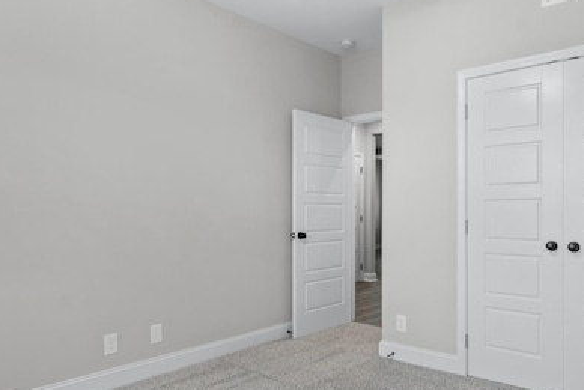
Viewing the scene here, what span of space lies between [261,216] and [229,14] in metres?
1.66

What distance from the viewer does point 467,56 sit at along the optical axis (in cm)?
336

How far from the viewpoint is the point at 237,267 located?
4.05m

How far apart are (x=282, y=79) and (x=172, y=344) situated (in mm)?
2469

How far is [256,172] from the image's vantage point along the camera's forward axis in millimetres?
4248

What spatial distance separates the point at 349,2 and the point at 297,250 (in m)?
2.12

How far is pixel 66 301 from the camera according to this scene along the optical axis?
10.0 feet

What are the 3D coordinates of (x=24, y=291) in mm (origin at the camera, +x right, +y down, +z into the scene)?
(-1538, 568, 2879)

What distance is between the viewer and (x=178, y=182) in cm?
368

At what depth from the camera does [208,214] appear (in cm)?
387

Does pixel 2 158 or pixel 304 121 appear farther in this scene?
pixel 304 121

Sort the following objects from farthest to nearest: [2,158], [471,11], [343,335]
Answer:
[343,335], [471,11], [2,158]

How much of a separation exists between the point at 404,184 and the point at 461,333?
1179mm

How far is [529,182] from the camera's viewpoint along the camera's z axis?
2997 mm

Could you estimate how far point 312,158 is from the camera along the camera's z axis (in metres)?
4.59

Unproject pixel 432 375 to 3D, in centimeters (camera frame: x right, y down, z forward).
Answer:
(100, 128, 324)

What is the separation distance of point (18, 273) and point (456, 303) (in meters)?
2.79

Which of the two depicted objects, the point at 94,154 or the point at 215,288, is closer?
the point at 94,154

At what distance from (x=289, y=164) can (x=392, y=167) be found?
3.71ft

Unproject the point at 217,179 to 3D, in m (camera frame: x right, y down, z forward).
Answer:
(-0.59, -0.11, 3.94)

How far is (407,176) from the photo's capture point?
363cm

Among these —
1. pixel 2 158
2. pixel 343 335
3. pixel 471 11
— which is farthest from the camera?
pixel 343 335

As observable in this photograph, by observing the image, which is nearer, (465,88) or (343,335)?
(465,88)
